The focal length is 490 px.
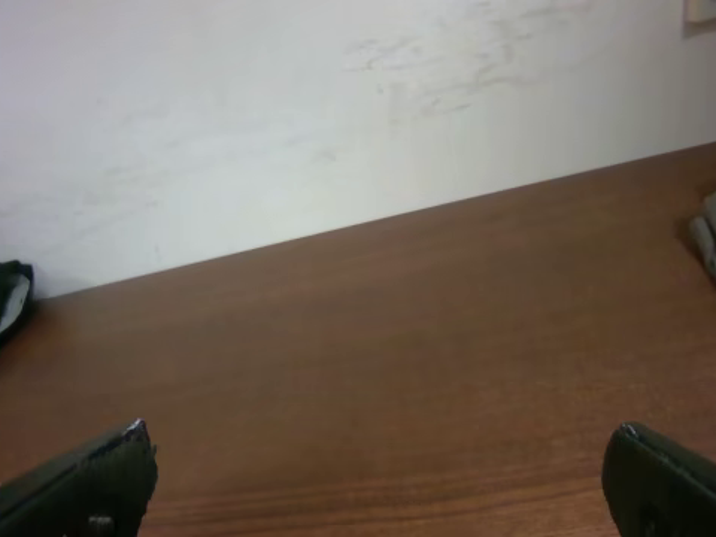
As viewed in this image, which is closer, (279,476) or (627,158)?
(279,476)

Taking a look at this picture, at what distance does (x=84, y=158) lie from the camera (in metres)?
0.626

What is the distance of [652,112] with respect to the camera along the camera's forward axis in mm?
564

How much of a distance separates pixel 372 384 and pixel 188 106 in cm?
41.4

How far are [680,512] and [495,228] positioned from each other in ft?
1.604

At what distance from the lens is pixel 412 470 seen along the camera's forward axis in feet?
0.983

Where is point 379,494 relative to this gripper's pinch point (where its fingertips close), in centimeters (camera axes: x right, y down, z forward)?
(0.9, 10.2, 19.6)

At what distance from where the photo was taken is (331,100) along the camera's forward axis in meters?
0.579

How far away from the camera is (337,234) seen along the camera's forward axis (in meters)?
0.643

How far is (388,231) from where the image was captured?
0.606 m

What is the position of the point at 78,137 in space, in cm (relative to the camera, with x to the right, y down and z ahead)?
(-34.7, -16.3, 61.3)

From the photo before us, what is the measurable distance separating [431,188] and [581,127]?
0.196m

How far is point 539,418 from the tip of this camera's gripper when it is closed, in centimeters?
25.0

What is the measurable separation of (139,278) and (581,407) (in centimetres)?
60.6

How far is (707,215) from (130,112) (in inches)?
24.79

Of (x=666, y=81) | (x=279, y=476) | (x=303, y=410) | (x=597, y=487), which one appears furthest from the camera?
(x=666, y=81)

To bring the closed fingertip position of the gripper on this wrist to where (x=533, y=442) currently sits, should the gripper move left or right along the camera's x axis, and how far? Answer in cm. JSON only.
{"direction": "right", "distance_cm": 10.4}

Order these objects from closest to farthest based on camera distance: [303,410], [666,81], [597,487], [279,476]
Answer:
1. [597,487]
2. [279,476]
3. [303,410]
4. [666,81]

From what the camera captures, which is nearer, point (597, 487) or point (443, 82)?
point (597, 487)

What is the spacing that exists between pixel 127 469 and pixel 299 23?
54.9 centimetres

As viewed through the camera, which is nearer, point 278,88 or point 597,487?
point 597,487

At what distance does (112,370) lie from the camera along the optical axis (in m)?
0.502

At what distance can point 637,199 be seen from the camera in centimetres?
51.4

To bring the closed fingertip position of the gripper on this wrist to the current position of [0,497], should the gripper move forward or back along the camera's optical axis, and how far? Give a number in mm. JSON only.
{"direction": "back", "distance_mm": 30}

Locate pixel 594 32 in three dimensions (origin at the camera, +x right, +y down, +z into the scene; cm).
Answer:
(26.6, -26.5, 52.7)

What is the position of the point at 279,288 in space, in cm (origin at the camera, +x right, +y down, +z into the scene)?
(-8.9, 2.3, 55.9)

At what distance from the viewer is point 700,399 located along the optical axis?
11.24 inches
